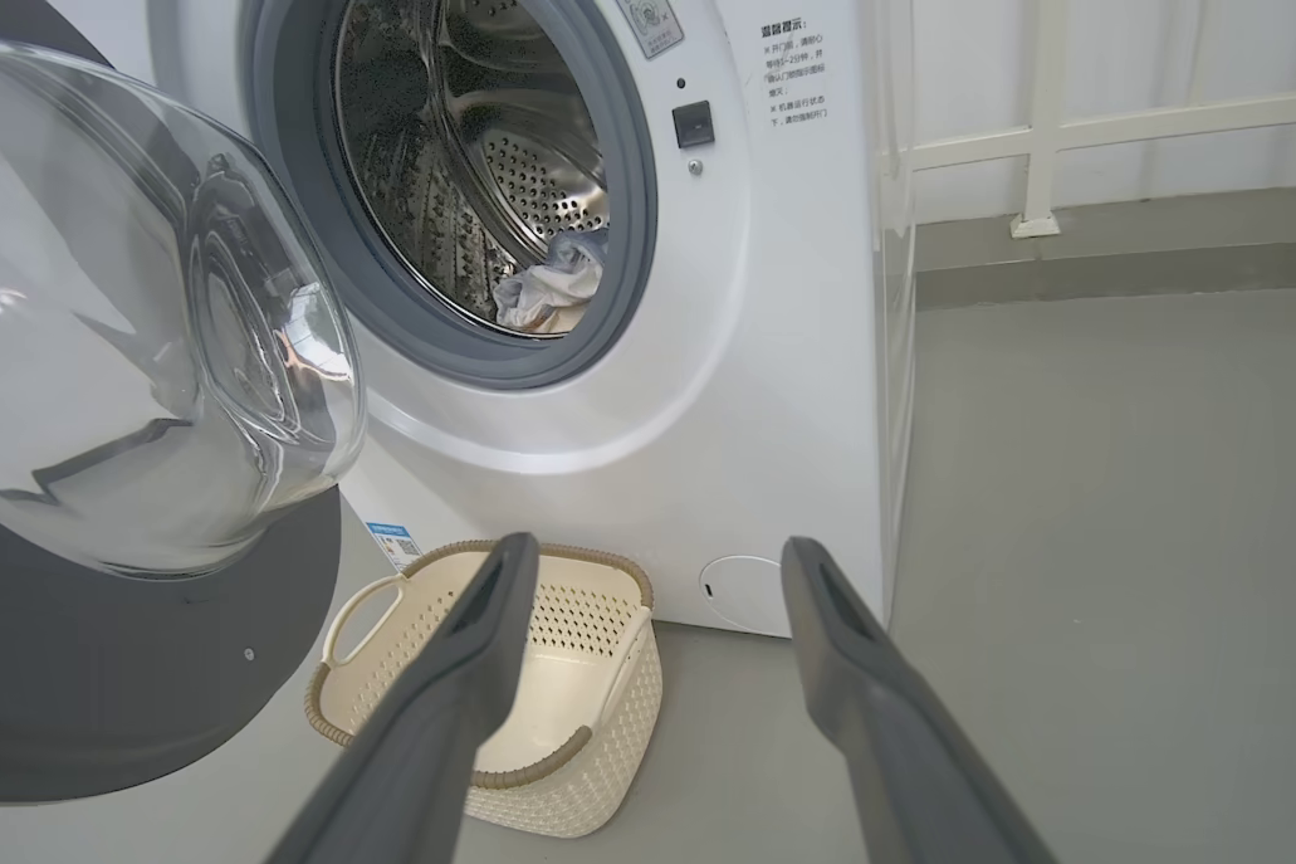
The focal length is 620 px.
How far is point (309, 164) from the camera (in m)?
0.47
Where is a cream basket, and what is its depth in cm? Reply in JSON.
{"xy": [560, 758], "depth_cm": 38.1}
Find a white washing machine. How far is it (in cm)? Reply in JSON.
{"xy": [671, 435], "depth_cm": 46.0}
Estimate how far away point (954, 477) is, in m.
0.70
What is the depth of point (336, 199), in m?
0.50
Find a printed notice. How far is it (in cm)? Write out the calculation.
Pixel: (795, 42)
Edges: (763, 74), (824, 71)
Size in pixels = √((824 − 763)² + (74 − 71)²) = 61 px
Physical size ≈ 2.9 cm
Distance = focal length × physical size / size in pixels = 620 × 2.9 / 61 = 29.5 cm
